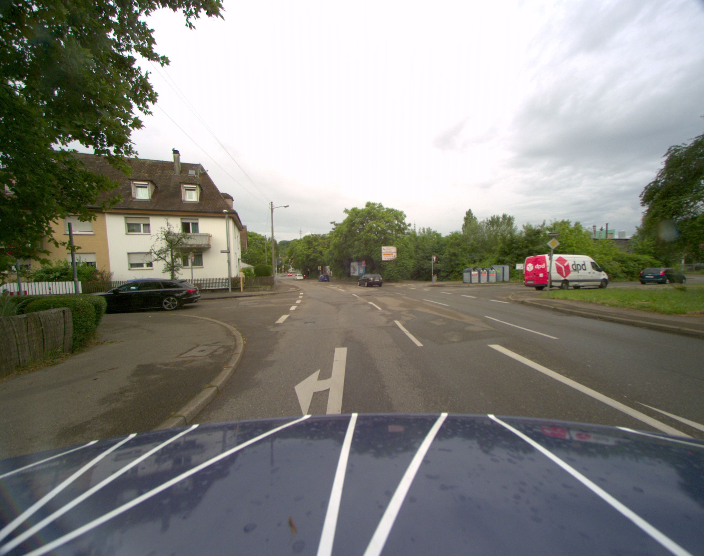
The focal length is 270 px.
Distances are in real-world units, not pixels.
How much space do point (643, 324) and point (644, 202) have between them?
26.5 feet

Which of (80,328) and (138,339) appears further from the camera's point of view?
(138,339)

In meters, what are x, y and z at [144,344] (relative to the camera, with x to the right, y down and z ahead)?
(-4.95, 1.59, 6.40)

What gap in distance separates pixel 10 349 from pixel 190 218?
70.8 ft

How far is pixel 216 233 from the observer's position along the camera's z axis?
23547mm

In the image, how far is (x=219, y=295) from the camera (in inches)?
752

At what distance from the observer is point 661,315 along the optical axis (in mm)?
8092

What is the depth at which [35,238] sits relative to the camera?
5381 mm

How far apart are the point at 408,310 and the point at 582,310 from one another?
6.41 metres

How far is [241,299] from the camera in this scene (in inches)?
728

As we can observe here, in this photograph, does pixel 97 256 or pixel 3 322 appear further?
pixel 97 256

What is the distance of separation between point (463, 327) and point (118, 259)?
2588 centimetres

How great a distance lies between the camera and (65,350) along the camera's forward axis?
4.89 metres

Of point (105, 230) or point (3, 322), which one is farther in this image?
point (105, 230)

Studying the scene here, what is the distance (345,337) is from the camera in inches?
280

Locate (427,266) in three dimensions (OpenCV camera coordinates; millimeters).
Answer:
(11085, -1624, 38672)

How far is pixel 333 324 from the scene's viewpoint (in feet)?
28.8

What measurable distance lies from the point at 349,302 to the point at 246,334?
8.09 metres

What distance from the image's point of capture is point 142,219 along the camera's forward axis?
21901 millimetres

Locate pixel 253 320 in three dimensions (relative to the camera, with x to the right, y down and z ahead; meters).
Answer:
(-3.74, 1.60, 10.14)

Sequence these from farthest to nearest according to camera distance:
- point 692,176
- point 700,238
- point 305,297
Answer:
point 305,297 → point 692,176 → point 700,238

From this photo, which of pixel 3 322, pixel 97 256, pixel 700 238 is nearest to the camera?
pixel 3 322

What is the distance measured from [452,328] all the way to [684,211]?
11571mm
